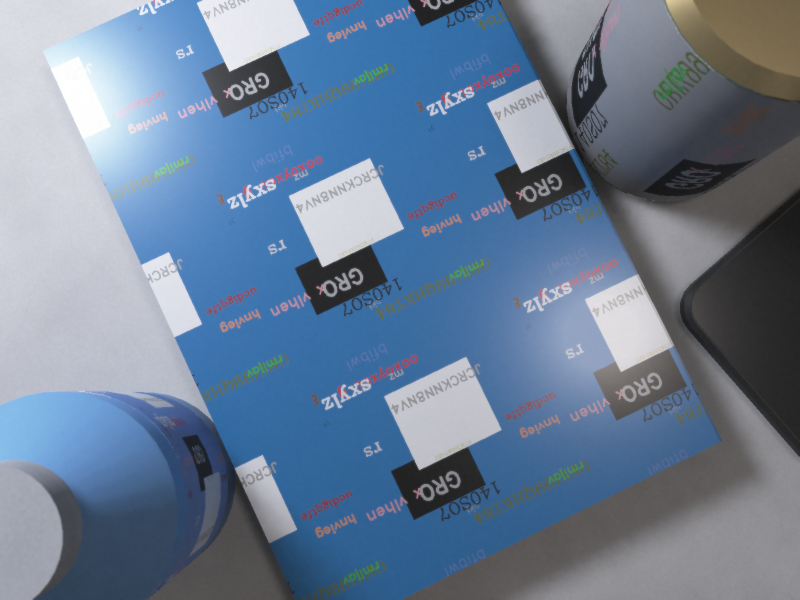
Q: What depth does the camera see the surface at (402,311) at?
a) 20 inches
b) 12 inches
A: b
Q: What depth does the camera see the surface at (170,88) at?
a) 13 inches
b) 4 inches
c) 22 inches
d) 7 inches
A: a
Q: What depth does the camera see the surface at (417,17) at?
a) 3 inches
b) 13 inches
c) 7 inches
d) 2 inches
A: b
